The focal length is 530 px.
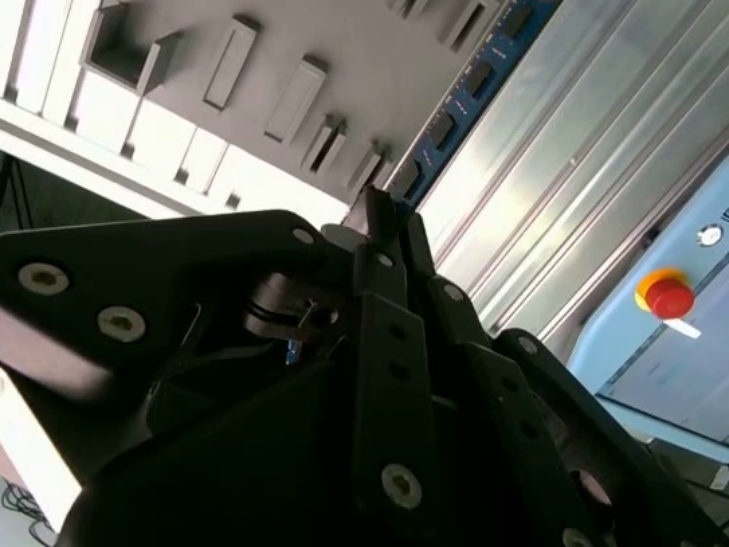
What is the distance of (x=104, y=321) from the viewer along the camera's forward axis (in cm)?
7.2

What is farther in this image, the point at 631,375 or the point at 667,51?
the point at 631,375

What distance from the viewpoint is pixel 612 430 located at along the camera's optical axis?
0.360 ft

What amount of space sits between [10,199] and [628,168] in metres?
1.221

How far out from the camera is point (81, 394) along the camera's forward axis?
69mm

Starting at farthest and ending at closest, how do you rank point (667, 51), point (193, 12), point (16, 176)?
point (16, 176), point (667, 51), point (193, 12)

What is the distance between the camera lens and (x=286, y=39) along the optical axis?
320 millimetres

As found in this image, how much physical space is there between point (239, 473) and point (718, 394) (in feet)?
1.678

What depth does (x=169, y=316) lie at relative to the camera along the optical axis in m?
0.079

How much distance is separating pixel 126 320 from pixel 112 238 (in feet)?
0.061

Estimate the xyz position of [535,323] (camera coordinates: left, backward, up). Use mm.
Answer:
(-141, -447, -41)

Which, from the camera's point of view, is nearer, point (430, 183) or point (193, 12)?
point (430, 183)

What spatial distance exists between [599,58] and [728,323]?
235 millimetres

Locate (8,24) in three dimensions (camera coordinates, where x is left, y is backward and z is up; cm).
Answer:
(21.9, -31.6, 15.3)

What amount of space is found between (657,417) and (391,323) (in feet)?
1.498

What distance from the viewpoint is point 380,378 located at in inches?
3.30

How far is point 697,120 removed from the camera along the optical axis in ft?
1.189

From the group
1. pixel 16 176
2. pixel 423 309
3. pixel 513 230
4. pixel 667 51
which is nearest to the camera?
pixel 423 309

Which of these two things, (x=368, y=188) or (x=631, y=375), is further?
(x=631, y=375)

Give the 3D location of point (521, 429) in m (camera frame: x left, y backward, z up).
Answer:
(-0.026, -0.088, -0.026)

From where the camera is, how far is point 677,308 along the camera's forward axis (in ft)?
1.229

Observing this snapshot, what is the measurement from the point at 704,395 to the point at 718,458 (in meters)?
0.087

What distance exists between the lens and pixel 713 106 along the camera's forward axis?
1.174 ft
